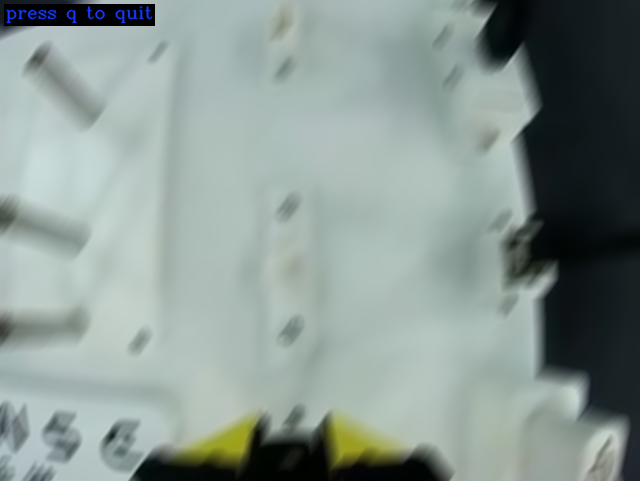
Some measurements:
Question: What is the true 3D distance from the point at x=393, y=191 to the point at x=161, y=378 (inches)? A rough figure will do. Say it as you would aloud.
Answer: Four inches.

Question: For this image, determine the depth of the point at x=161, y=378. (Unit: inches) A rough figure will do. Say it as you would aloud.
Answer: Five inches.

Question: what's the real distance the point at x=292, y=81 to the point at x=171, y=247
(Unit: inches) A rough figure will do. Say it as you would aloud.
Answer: Three inches.

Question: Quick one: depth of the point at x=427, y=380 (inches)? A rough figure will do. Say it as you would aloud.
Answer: Five inches.

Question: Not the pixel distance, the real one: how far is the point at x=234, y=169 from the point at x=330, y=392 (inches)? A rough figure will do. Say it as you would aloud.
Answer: Three inches.

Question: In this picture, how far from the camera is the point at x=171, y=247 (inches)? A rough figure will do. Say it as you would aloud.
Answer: Five inches.

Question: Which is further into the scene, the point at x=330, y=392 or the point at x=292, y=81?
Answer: The point at x=292, y=81.

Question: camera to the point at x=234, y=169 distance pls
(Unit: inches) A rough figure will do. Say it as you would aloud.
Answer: Five inches.

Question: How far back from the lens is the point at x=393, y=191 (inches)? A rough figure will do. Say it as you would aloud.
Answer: Five inches.

